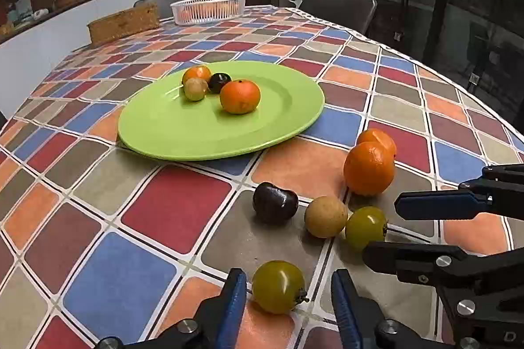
Looking at the tan round fruit located at column 326, row 215, how wide is it? In inches, please. A rough figure will do. Reply in plain English.
=> I'd say 1 inch.
How far off is the dark round fruit located at column 219, row 79 from the green plate located at column 160, row 125? In inches, please. A rough figure will do. Reply in plain English.
=> Estimated: 4 inches.
So how far is the wicker box located at column 135, row 20 from the tan round fruit located at column 326, row 215? In inches, please. A rough figure will do. Reply in plain English.
=> Straight line: 37 inches.
